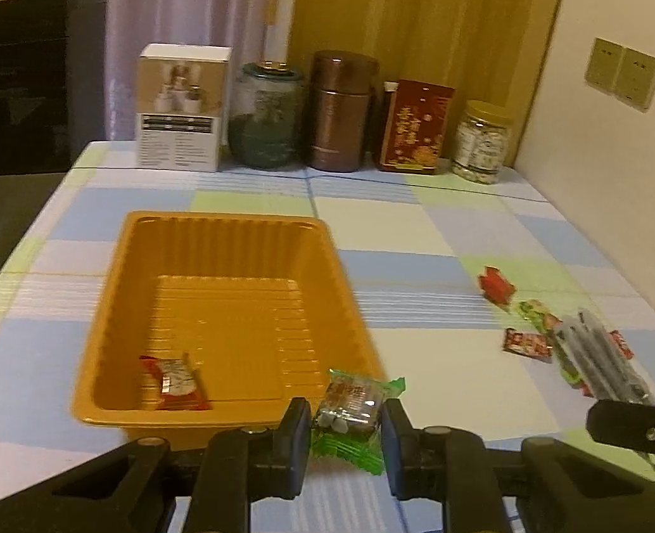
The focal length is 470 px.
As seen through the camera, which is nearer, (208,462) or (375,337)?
(208,462)

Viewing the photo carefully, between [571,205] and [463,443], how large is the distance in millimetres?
824

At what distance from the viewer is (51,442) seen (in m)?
0.299

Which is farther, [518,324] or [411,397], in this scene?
[518,324]

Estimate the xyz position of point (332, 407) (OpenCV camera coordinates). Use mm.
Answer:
(1, 44, 144)

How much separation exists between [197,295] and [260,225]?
0.098 meters

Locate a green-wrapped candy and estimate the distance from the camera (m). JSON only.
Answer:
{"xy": [351, 404], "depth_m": 0.146}

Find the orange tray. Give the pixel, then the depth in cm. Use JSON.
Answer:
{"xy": [228, 248], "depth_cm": 49.9}

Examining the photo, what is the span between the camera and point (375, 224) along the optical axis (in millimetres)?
659

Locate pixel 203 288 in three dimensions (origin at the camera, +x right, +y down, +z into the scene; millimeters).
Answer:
(-130, 22, 486)

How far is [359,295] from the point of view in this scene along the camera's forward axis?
20.35 inches

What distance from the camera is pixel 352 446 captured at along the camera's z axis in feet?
0.459

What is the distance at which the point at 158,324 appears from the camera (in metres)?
0.431

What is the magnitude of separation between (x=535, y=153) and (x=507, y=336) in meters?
0.571

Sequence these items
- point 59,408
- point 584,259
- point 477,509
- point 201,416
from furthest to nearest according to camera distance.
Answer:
1. point 584,259
2. point 59,408
3. point 201,416
4. point 477,509

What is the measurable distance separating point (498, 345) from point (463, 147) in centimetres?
48.2

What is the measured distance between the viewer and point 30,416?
0.313m

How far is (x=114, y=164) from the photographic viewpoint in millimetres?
713

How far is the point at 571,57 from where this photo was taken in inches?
29.75
